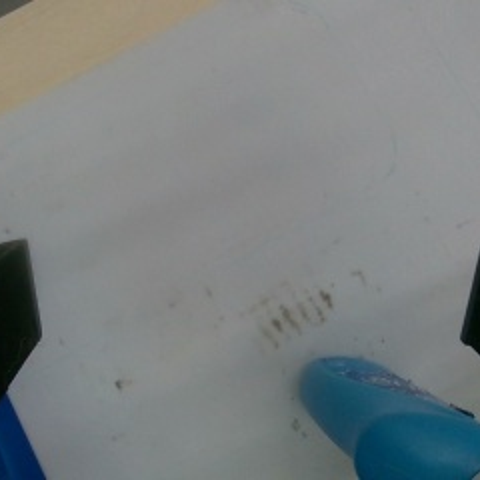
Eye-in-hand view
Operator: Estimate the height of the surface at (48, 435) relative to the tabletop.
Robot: It's 0.0 cm up.
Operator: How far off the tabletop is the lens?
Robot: It's 35.7 cm up.
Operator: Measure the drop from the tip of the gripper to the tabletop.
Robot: The tips are 24.3 cm up.
